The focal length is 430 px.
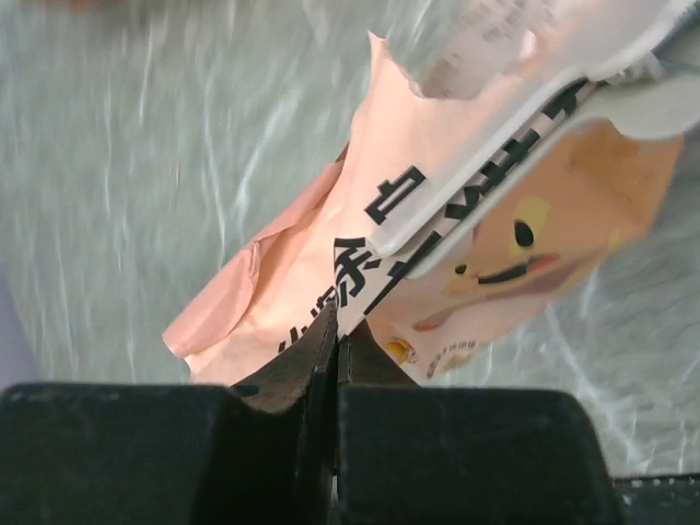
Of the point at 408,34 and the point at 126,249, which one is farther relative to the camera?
the point at 126,249

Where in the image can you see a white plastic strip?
(525, 88)

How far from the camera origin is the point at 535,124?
9.4cm

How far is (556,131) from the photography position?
0.10 m

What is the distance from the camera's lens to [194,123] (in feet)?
1.18

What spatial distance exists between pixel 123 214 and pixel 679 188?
44.2cm

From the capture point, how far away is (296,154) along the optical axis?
1.060 feet

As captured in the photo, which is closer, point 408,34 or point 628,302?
point 628,302

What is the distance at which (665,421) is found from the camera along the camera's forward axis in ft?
0.81

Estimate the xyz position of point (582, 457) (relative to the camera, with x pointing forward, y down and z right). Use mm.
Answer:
(31, 14, 16)

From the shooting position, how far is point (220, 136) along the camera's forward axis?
0.35 m

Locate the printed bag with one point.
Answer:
(328, 252)

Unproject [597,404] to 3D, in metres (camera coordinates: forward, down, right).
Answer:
(0.261, 0.088, 0.147)

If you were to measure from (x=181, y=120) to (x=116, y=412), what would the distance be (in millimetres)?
382

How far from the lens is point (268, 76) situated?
12.70 inches

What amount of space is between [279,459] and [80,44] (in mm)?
492

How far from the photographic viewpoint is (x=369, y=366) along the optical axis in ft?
0.29

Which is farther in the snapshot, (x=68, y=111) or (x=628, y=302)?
(x=68, y=111)

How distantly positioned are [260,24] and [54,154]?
0.936 feet
